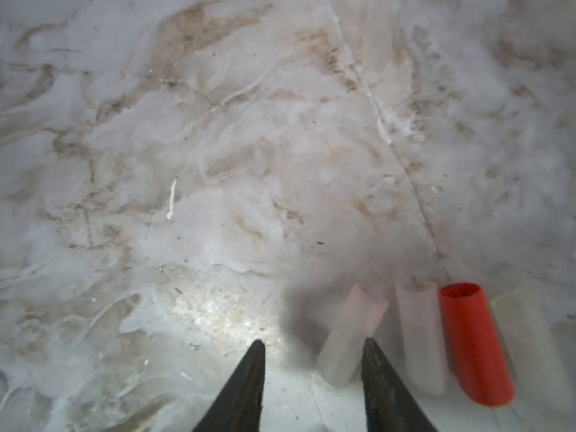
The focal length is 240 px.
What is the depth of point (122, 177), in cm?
11.9
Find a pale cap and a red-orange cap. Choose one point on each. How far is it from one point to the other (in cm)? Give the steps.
Pale cap: pixel (526, 337), depth ≈ 9.5 cm
Red-orange cap: pixel (472, 341), depth ≈ 8.8 cm
Offset in the image plane ≈ 2.6 cm
Depth offset = 9.5 - 8.8 = 0.7 cm
Total distance = √(offset in the image plane² + depth offset²) = √(2.6² + 0.7²) = 2.7 cm
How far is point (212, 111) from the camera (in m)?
0.11
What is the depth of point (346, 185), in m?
0.11
